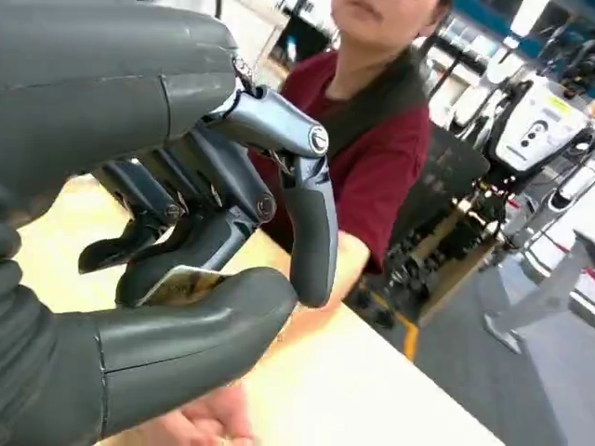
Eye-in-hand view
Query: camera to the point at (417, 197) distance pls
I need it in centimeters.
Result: The point at (417, 197) has a depth from the camera of 85.5cm.
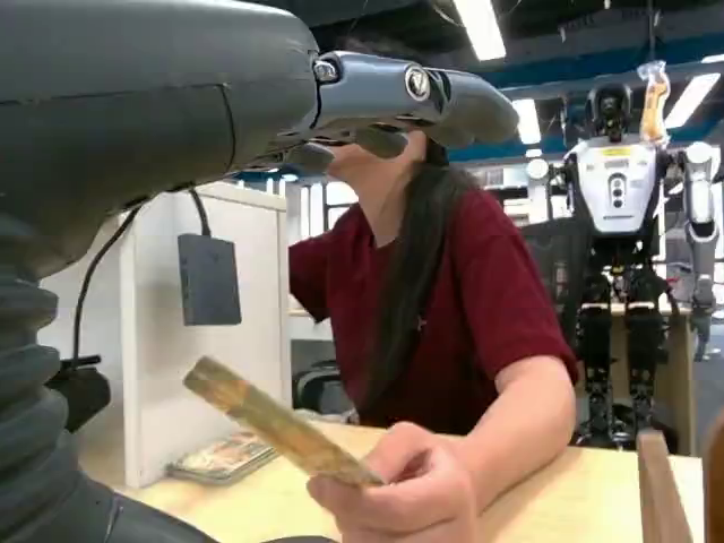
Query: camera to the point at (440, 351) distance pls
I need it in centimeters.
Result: The point at (440, 351) has a depth from the camera of 62.7cm.
